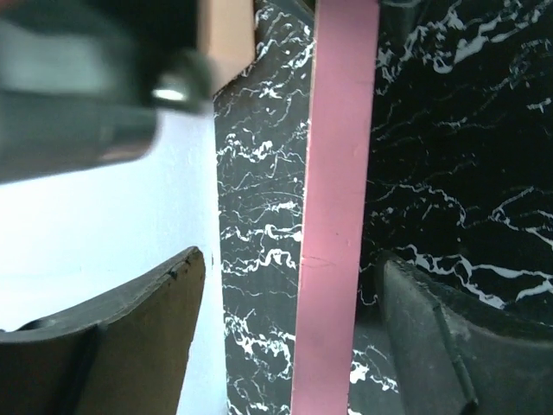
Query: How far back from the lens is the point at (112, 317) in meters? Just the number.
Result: 0.081
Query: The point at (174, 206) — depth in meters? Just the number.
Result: 0.726
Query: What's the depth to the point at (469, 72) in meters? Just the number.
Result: 0.318
